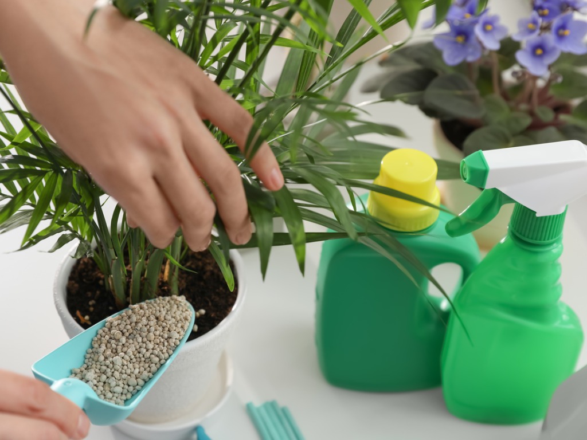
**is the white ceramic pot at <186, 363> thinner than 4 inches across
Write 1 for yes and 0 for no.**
0

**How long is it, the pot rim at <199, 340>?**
6 inches

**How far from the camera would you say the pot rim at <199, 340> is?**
30 inches

